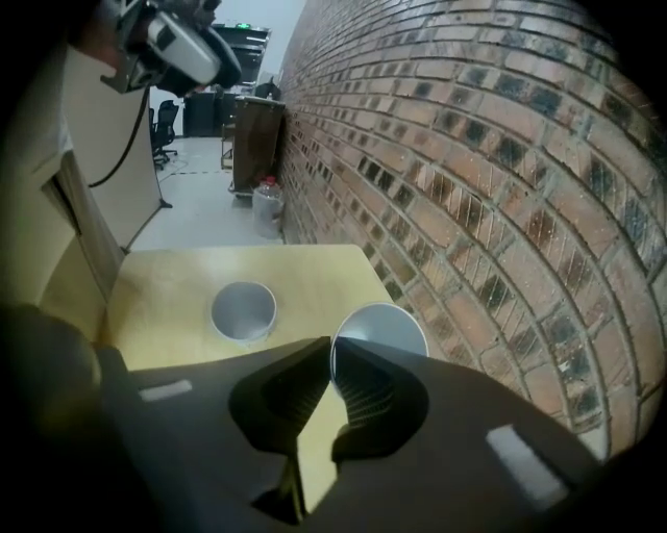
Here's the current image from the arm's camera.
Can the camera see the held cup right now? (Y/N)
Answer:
Y
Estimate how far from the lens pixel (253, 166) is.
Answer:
Roughly 129.5 centimetres
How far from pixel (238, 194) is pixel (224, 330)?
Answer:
Roughly 174.4 centimetres
